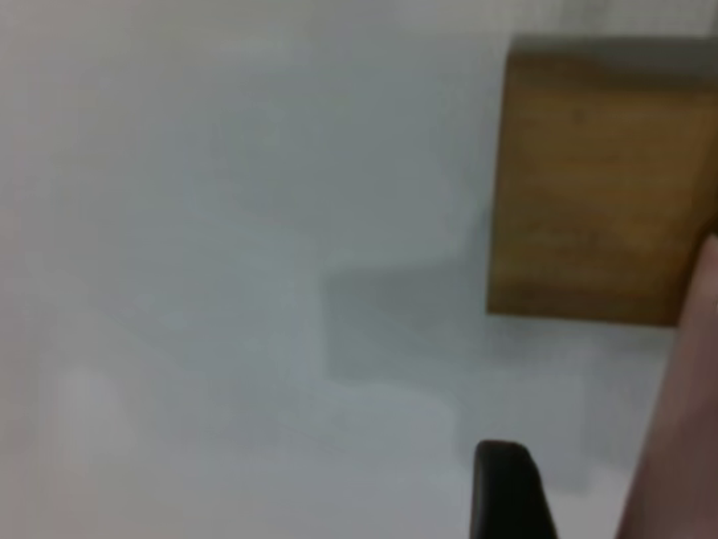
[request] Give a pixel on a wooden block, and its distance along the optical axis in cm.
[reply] (x=611, y=180), 10 cm
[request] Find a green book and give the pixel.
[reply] There isn't a green book in this view.
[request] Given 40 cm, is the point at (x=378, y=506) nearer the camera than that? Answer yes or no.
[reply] Yes
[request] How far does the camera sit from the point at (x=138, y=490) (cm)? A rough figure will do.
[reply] Roughly 17 cm
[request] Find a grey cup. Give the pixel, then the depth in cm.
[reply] I can't answer that: there isn't a grey cup in the photo.
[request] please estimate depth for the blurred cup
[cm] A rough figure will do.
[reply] The camera can't see the blurred cup from here.
